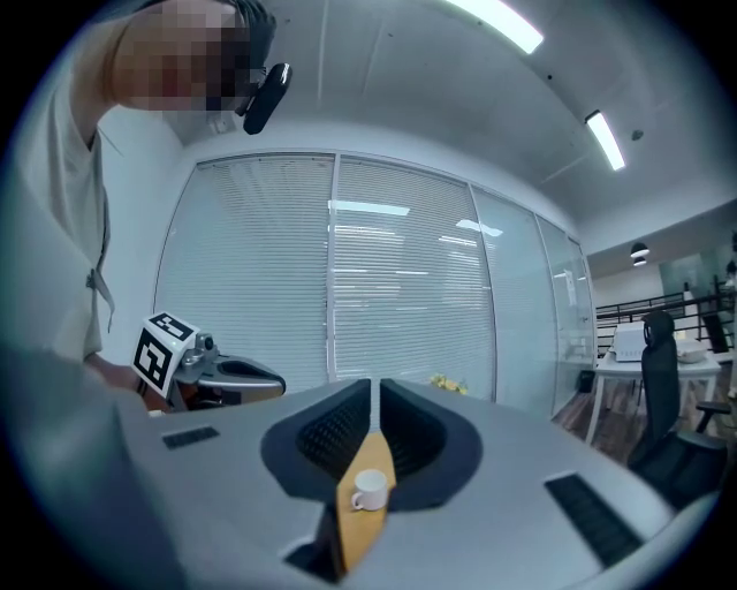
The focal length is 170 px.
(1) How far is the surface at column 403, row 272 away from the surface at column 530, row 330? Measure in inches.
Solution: Around 51.2 inches.
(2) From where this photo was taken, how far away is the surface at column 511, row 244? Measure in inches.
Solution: Estimated at 50.6 inches.
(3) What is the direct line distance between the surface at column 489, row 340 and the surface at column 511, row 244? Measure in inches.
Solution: Estimated: 35.4 inches.
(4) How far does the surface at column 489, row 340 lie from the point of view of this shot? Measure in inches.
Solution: The depth is 42.4 inches.
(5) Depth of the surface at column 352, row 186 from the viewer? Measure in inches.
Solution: I'd estimate 39.4 inches.
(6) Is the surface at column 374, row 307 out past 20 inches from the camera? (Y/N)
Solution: Y
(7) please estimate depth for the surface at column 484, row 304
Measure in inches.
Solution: It's 43.4 inches away.
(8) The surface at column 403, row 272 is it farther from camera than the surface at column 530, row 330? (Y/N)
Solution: N
